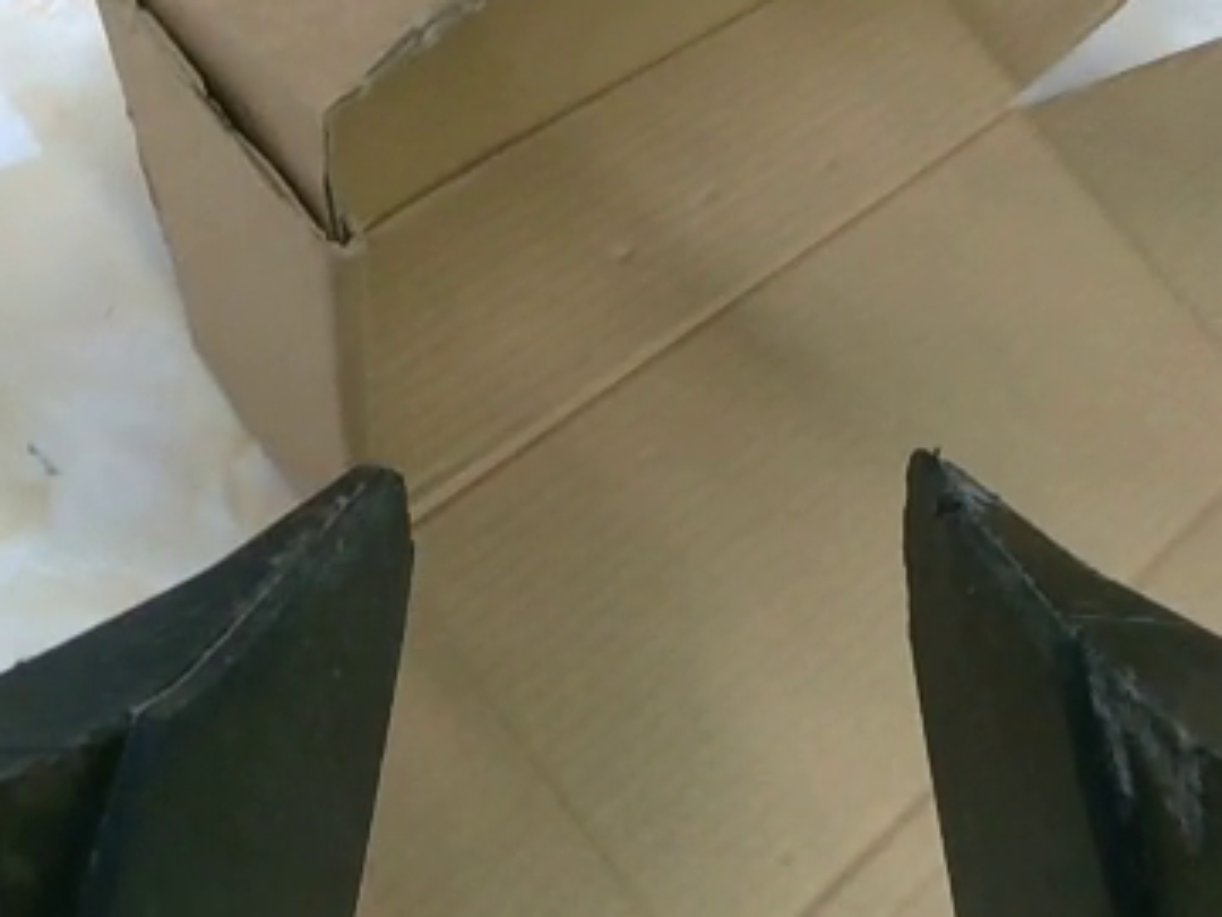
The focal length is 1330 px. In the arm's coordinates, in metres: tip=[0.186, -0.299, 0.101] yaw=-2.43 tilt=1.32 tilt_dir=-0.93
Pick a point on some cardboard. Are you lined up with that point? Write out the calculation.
Cardboard: pixel (605, 178)
Where the gripper would land if lowered vertically: (516, 639)
Offset right in the image ≈ 0.013 m
Offset up in the image ≈ 0.090 m
Image right, in the arm's axes = (cos(yaw), sin(yaw)) = (cos(-2.43), sin(-2.43)) = (-0.757, -0.653)
Image up, in the arm's axes = (-sin(yaw), cos(yaw)) = (0.653, -0.757)
Move = offset right × image right + offset up × image up = 0.013 × (-0.757, -0.653) + 0.090 × (0.653, -0.757) = (0.049, -0.077) m
New position = tip + move = (0.186, -0.299) + (0.049, -0.077) = (0.235, -0.376) m
Length of the move = √(0.049² + (-0.077)²) = 0.091 m
Lined up (within 0.02 m)? 0.091 ≥ 0.02, so no
